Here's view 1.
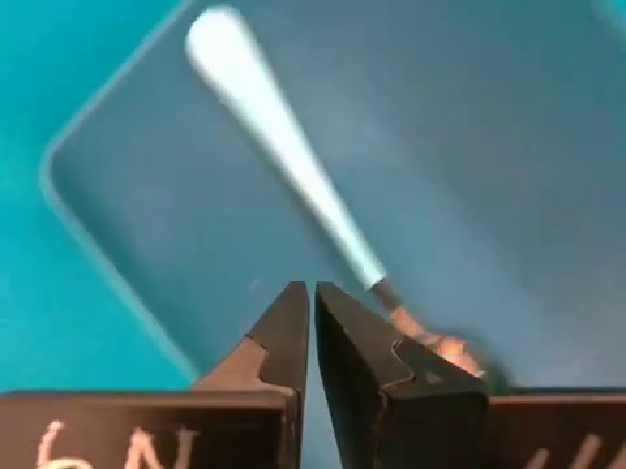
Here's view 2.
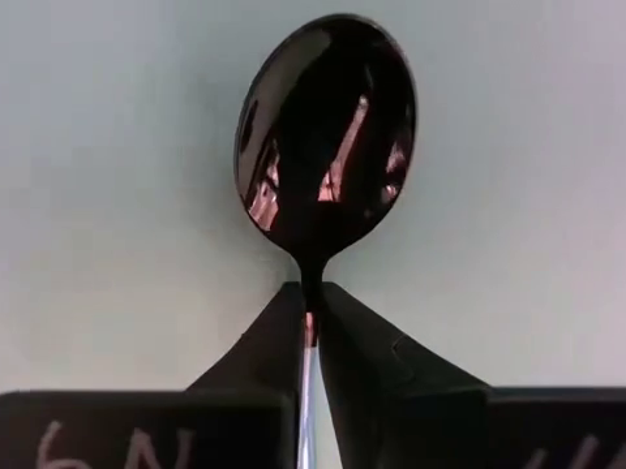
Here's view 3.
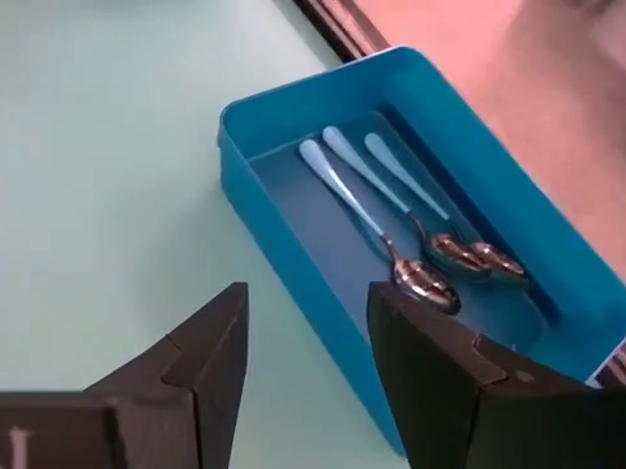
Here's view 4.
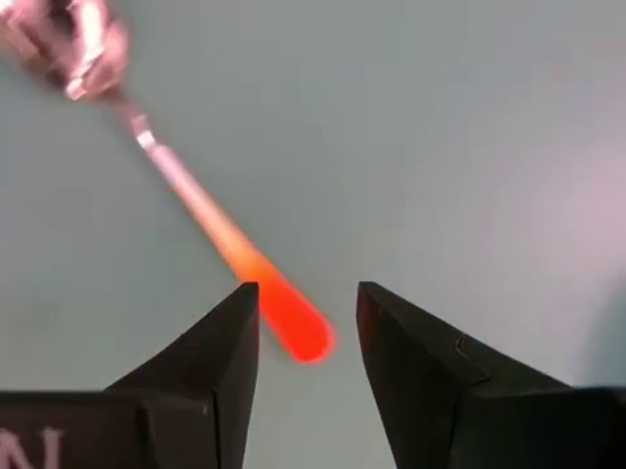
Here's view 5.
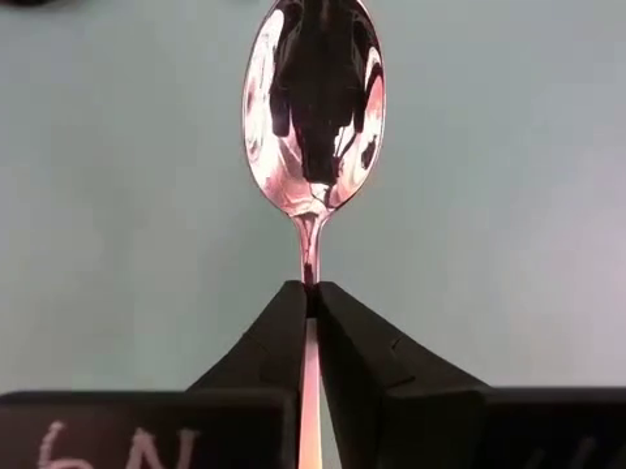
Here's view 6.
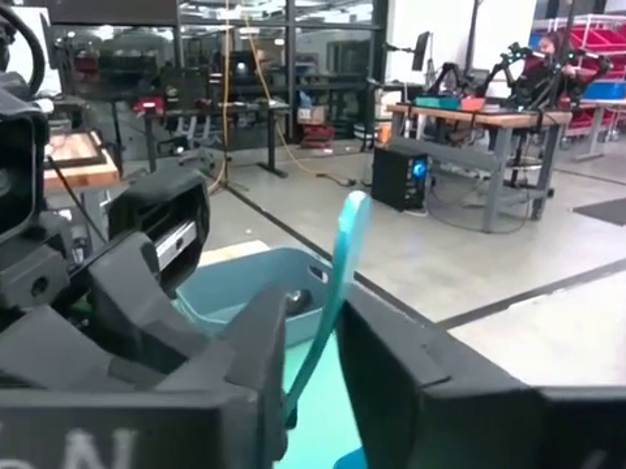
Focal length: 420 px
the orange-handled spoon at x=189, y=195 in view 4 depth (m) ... 0.149
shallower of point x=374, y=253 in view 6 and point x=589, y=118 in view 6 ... point x=374, y=253 in view 6
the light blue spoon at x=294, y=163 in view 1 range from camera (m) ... 0.135
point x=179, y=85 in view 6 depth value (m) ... 3.769
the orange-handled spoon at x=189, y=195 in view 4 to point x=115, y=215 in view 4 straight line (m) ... 0.026
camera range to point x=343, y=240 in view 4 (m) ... 0.171
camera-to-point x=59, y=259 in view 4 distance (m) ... 0.135
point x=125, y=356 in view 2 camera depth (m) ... 0.124
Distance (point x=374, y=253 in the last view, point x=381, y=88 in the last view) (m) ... 2.472
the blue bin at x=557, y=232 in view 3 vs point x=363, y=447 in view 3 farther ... blue bin at x=557, y=232 in view 3
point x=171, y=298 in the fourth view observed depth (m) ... 0.148
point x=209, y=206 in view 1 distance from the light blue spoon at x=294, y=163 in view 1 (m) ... 0.032
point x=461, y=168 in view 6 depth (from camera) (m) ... 3.838
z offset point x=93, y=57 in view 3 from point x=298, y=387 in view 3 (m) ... 0.052
